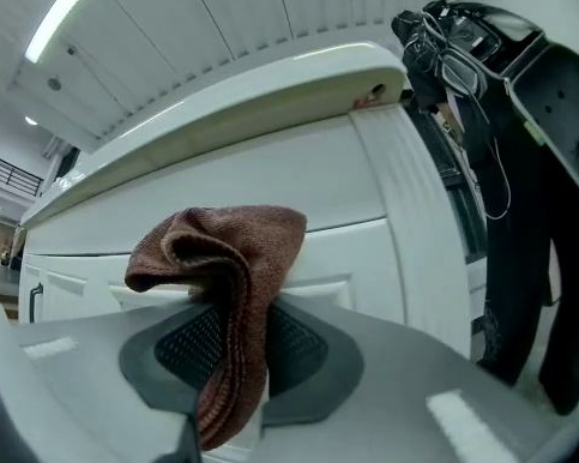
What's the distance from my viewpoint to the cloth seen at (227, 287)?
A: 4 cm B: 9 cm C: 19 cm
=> B
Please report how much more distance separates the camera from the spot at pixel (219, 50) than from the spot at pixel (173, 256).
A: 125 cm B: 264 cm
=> A
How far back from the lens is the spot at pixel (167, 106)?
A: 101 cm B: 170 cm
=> B
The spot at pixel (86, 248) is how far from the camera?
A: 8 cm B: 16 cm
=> B
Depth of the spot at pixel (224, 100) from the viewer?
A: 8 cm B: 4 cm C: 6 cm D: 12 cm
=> D
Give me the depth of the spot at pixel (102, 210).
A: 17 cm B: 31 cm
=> A
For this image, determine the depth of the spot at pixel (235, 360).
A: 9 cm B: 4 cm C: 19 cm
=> A
